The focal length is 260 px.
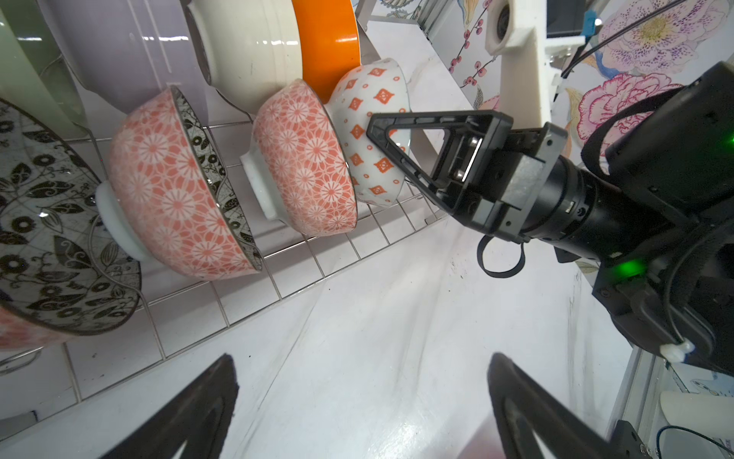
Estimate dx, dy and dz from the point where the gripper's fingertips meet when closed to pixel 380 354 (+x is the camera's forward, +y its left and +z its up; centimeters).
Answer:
(16.4, -1.7, -7.2)

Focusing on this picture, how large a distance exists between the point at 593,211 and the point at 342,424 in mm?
247

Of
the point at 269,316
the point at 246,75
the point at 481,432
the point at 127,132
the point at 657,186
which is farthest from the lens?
the point at 481,432

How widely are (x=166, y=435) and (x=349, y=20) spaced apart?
0.26m

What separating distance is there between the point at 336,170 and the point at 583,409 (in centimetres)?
44.5

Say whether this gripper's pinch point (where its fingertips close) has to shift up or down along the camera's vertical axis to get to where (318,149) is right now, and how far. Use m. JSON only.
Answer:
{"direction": "up", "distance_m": 0.092}

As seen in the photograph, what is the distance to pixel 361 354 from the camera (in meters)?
0.25

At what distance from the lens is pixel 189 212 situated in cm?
11.9

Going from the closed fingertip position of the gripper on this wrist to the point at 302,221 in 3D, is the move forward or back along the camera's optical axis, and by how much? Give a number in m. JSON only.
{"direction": "forward", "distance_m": 0.084}

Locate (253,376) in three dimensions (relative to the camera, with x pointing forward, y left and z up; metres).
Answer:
(0.208, 0.089, -0.116)

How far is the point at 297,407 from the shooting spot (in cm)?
21.2

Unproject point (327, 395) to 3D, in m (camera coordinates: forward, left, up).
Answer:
(0.225, 0.031, -0.141)

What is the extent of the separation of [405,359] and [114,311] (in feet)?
0.77

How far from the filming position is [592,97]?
441 mm

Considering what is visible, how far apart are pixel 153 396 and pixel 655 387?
0.69 meters

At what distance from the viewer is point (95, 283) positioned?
0.532 feet

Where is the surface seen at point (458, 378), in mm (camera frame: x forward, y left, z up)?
(283, -105, -160)

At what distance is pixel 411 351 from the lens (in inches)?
10.73

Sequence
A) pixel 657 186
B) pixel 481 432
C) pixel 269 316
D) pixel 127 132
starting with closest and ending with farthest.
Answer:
pixel 127 132 < pixel 657 186 < pixel 269 316 < pixel 481 432

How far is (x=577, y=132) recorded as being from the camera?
18.53 inches

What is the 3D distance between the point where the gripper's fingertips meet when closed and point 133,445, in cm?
6.3

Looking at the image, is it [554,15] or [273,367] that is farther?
[273,367]

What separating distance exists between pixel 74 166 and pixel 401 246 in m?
0.28

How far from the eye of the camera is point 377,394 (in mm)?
242

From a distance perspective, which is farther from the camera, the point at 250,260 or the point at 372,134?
the point at 372,134

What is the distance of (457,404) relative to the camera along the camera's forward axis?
0.889 ft

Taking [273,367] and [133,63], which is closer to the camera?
[133,63]
